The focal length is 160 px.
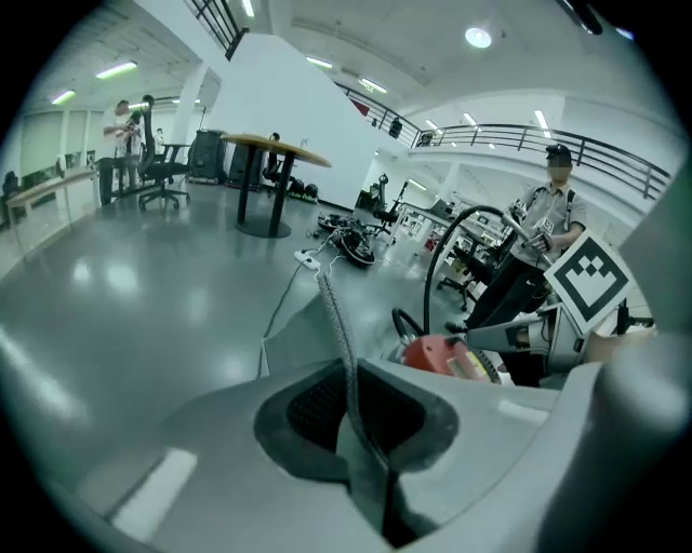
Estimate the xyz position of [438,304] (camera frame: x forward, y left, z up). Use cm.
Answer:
(141.4, -85.6, -25.3)

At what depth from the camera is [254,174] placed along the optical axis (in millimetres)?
2582

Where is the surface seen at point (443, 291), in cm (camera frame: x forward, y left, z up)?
(177.4, -114.3, -16.5)

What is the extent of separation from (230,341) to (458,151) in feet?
16.11

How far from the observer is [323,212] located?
299.1cm

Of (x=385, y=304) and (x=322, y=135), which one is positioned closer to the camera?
(x=385, y=304)

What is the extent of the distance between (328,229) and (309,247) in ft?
1.98

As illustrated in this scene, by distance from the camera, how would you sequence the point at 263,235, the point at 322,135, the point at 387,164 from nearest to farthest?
1. the point at 263,235
2. the point at 322,135
3. the point at 387,164

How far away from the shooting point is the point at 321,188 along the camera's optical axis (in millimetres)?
3556

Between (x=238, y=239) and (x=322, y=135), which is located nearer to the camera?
(x=238, y=239)

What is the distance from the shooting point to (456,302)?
162.6cm

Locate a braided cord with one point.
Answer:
(333, 314)

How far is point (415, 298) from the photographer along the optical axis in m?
1.33

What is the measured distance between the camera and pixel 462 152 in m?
2.72

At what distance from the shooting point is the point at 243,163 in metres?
2.37

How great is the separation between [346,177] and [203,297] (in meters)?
3.91

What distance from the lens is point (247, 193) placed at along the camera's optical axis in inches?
49.17

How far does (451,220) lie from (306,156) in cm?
157.2
